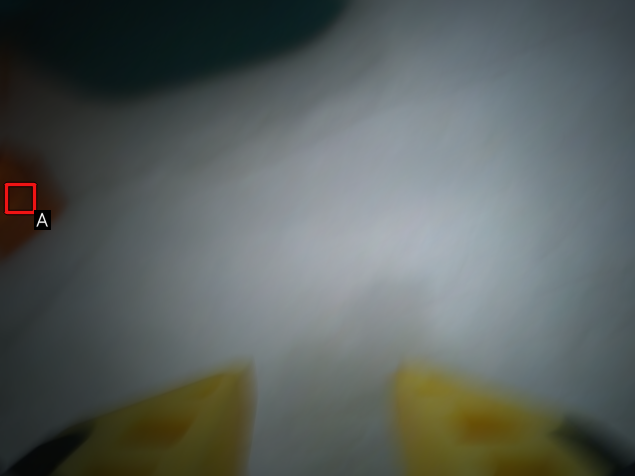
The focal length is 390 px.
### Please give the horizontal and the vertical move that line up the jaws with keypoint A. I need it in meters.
left 0.111 metres, up 0.023 metres

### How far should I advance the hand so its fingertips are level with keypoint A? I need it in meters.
approx. 0.067 metres

